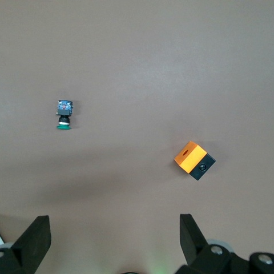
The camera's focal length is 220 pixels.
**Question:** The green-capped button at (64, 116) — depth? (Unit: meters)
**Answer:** 0.604 m

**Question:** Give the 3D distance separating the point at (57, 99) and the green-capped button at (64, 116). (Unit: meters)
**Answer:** 0.054 m

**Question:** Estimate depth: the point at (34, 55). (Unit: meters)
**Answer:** 0.598 m

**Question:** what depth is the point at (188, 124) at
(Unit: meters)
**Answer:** 0.638 m

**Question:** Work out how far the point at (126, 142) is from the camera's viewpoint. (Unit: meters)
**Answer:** 0.639 m

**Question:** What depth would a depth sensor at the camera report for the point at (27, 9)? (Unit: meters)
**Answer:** 0.580 m

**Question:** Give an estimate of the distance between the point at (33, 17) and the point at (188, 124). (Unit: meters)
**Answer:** 0.519 m

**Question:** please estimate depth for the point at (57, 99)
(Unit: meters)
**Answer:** 0.616 m

